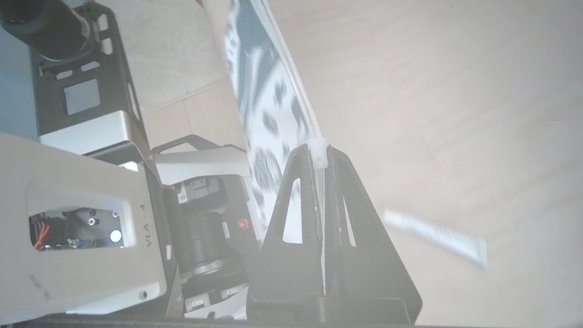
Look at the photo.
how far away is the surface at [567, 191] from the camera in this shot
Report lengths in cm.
Roughly 20.8 centimetres.

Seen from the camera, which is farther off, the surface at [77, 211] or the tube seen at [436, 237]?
Looks like the surface at [77, 211].

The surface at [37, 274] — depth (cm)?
I'd say 23.0 centimetres.

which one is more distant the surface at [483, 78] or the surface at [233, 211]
Probably the surface at [233, 211].

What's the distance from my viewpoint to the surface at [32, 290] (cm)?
Depth: 22.2 centimetres.

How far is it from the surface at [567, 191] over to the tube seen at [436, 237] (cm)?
approx 9.7 centimetres

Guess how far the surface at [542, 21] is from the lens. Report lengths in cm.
23.8 centimetres or so.

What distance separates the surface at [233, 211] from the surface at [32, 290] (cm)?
That's roughly 55.5 centimetres.

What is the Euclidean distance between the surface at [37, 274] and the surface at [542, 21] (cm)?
The distance is about 45.4 centimetres.

